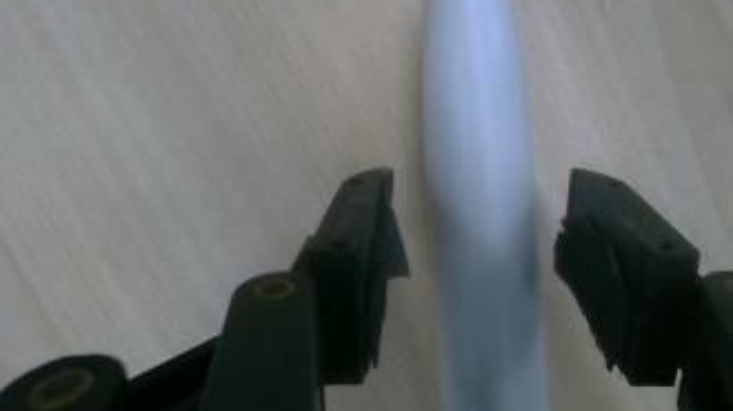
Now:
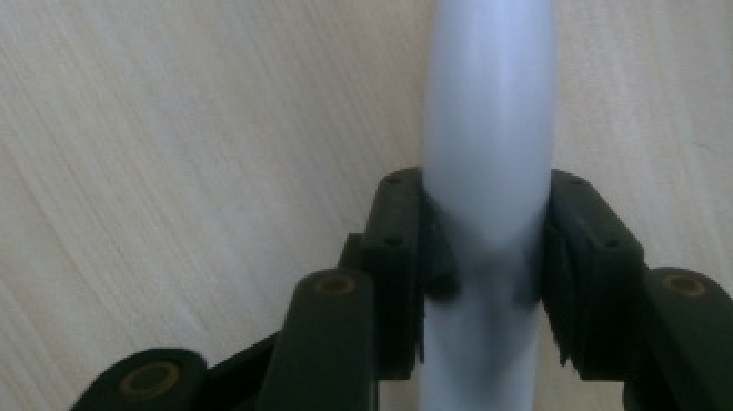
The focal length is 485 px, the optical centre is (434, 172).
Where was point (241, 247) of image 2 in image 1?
[229, 294]
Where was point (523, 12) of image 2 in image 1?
[482, 39]
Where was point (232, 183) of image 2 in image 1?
[219, 228]
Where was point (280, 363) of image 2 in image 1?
on the gripper
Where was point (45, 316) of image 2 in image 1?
hidden
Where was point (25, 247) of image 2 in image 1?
[2, 317]
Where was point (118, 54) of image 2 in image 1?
[107, 113]
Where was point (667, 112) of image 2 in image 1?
[623, 124]
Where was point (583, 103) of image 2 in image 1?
[546, 122]
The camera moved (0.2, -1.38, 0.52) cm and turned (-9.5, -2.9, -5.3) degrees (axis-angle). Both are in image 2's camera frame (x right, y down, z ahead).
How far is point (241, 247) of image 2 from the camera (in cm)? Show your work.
Same point in image 1: (229, 294)
Lens distortion: small
With the camera's turn undone = (229, 294) rotated by (9.5, 2.9, 5.3) degrees = (256, 192)
Disparity in y = 192 - 247 = -55 px
Pixels from centre = 192 - 172 = 20 px
Depth = (focal length * move down - pixels from centre * move ahead) / disparity = (485 * (-1.38) - 20 * 0.52) / (-55) = (-669.3 - 10.4) / (-55) = -679.7 / (-55) = 12.4 cm
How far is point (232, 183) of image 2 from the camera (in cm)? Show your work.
Same point in image 1: (219, 228)
Lens distortion: small
With the camera's turn undone = (219, 228) rotated by (9.5, 2.9, 5.3) degrees = (248, 129)
Disparity in y = 129 - 183 = -54 px
Pixels from centre = 129 - 172 = -43 px
Depth = (focal length * move down - pixels from centre * move ahead) / disparity = (485 * (-1.38) - (-43) * 0.52) / (-54) = (-669.3 - (-22.36)) / (-54) = -646.94 / (-54) = 12.0 cm
